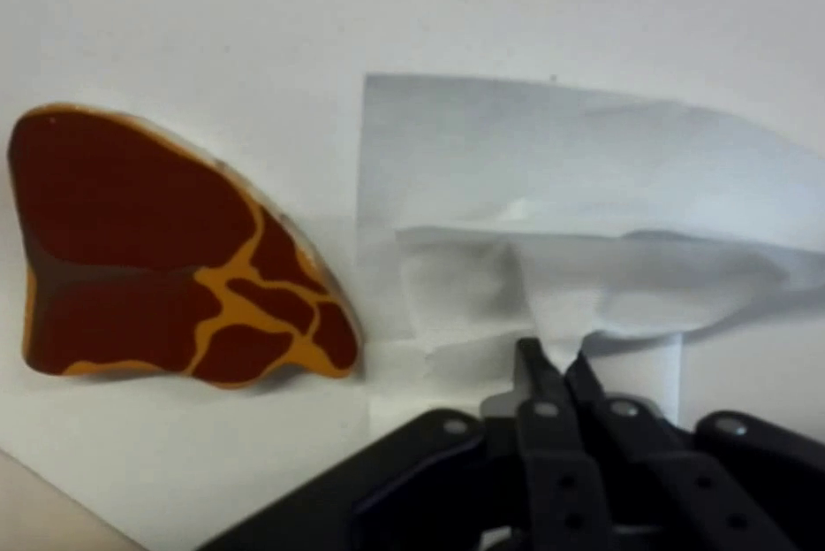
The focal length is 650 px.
Quick check: width of the brown toy steak? A rough figure will do. Tell me briefly.
Answer:
Close to 7 cm.
Tell me how far into the scene the brown toy steak sits, measured from the camera. A rough figure will do. Tell me briefly.
Answer:
Roughly 15 cm.
